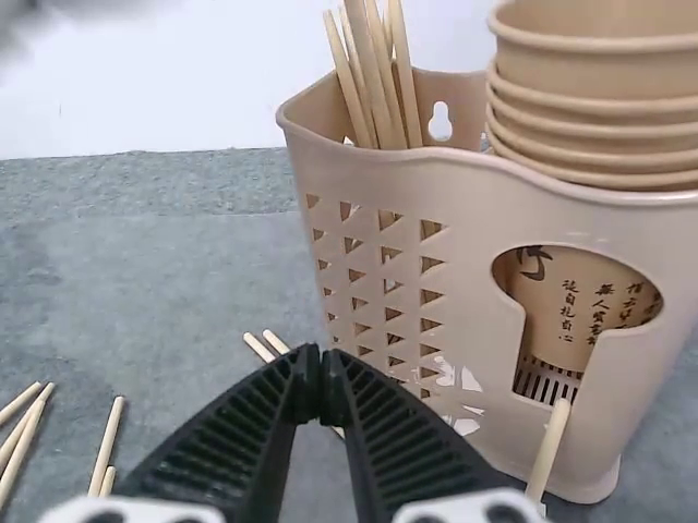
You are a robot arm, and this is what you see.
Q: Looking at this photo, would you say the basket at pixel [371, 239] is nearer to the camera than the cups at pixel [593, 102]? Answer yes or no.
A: No
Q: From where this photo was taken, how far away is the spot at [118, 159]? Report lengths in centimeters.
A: 51.0 centimeters
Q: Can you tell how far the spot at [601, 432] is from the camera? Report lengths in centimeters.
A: 18.1 centimeters
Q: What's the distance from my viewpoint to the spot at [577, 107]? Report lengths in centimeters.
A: 11.3 centimeters
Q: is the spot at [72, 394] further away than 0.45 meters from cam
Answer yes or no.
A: No
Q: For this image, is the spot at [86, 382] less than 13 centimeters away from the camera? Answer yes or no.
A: No
